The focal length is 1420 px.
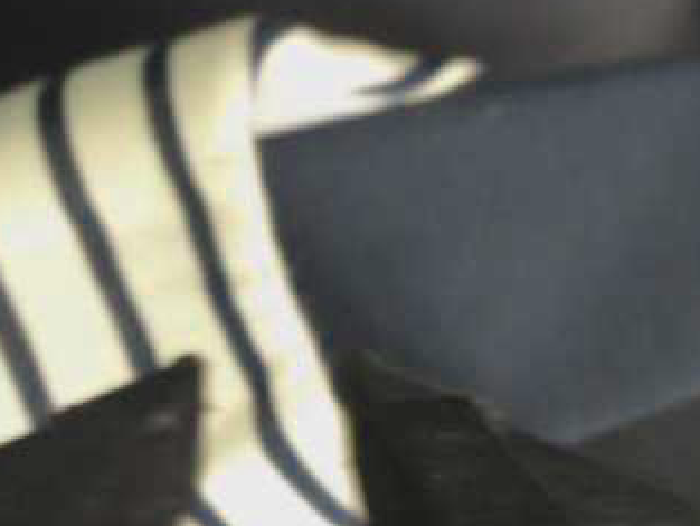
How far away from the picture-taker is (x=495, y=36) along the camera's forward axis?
1.009ft

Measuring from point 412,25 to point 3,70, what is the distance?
0.085m

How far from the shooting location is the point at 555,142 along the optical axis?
0.947ft

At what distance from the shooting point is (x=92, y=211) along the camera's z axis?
236 millimetres

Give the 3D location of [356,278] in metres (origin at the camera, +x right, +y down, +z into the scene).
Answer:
(0.001, 0.003, 0.277)

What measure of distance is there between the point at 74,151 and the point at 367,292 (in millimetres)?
69

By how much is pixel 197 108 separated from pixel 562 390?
0.338 feet

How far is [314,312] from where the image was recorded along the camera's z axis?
0.902 ft

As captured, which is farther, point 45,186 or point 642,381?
point 642,381

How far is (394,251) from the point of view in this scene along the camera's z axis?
0.916 feet

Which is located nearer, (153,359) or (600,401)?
(153,359)

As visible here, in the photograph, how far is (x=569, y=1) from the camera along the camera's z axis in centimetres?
31.2

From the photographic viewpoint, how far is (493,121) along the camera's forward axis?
285 millimetres

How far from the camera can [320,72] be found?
257 mm

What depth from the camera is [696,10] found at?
320 millimetres

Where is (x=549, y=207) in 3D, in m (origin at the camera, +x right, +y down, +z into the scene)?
(0.040, -0.011, 0.288)

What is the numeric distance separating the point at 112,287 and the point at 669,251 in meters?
0.120

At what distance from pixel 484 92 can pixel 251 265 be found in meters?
0.079

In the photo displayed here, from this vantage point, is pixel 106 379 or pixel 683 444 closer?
pixel 106 379

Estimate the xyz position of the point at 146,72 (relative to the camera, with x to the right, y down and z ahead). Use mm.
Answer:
(-34, -32, 236)

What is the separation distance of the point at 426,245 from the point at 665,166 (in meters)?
0.054
